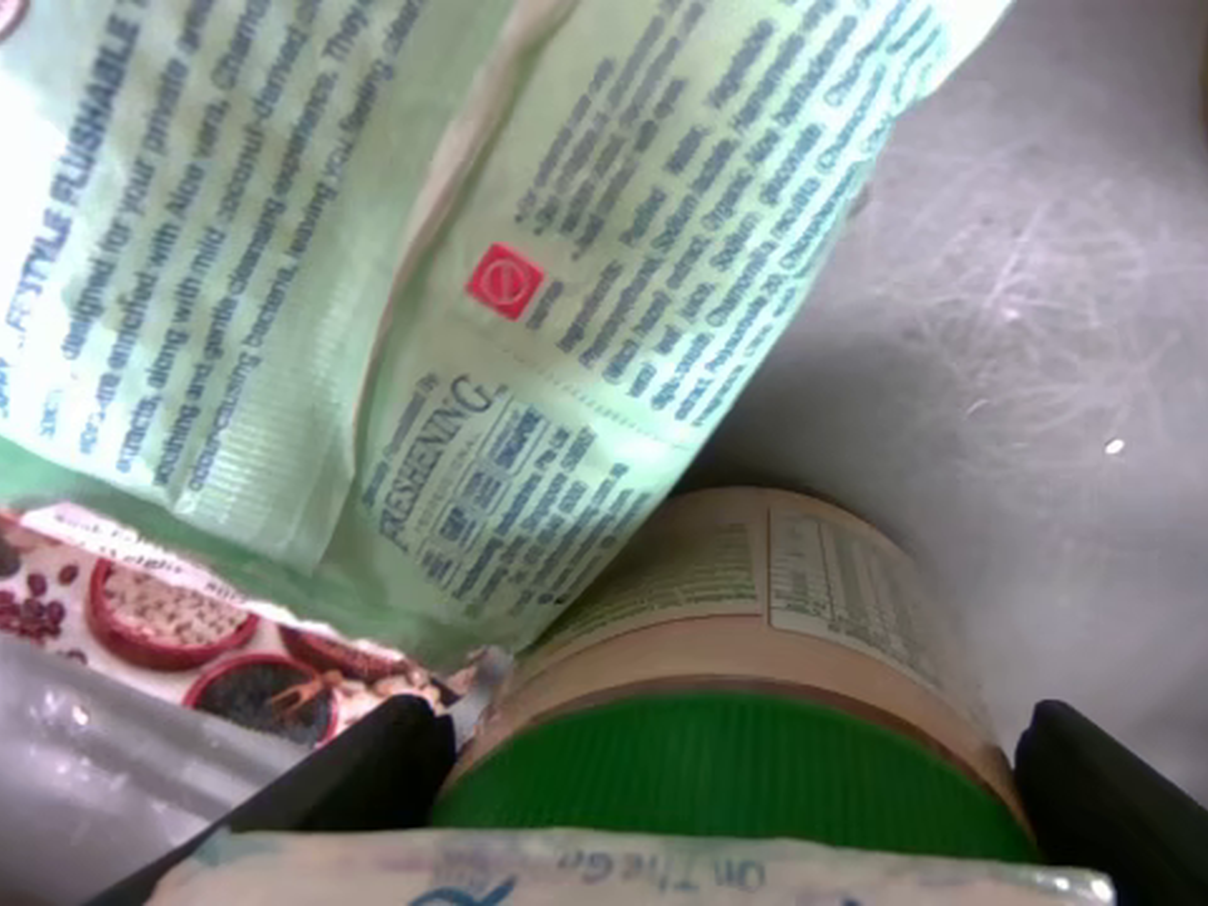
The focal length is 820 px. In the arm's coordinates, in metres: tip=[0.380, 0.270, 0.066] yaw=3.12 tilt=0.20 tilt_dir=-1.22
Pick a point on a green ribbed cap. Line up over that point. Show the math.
Green ribbed cap: at (751, 766)
Going straight down, the gripper lands at: (731, 589)
Offset right in the picture ~ 0.006 m
Offset up in the picture ~ 0.014 m (measured in the arm's xy plane; from this camera angle, the point appears below the landing spot)
Picture right, in the arm's axes = (cos(yaw), sin(yaw)) = (cos(3.12), sin(3.12)) = (-1.000, 0.022)
Picture up, in the arm's axes = (-sin(yaw), cos(yaw)) = (-0.022, -1.000)
Move = offset right * picture right + offset up * picture up = 0.006 * (-1.000, 0.022) + 0.014 * (-0.022, -1.000) = (-0.006, -0.014) m
Target = tip + move = (0.380, 0.270) + (-0.006, -0.014) = (0.374, 0.256) m
Distance to move = sqrt((-0.006)**2 + (-0.014)**2) = 0.015 m
Lined up before the move (within 0.02 m)? 0.015 < 0.02, so yes
